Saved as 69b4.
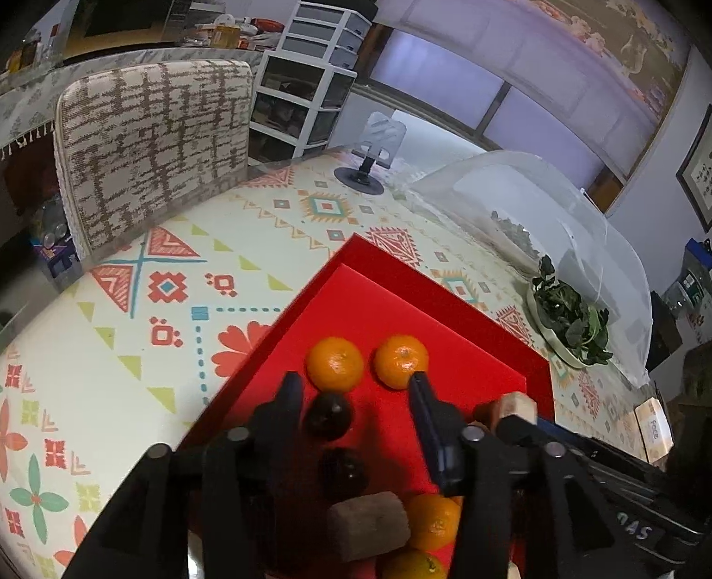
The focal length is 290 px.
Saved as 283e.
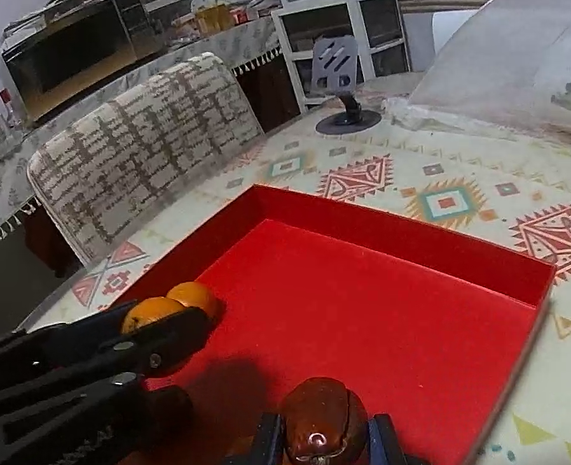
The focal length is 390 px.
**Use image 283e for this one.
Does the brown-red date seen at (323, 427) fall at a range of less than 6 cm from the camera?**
no

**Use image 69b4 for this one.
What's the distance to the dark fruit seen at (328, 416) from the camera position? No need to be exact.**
13 cm

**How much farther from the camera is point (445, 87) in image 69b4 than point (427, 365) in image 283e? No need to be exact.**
99 cm

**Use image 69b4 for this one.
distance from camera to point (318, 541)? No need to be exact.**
10 cm

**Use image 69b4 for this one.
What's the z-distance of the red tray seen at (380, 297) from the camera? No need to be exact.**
25 cm

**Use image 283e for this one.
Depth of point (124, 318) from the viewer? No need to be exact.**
17 cm

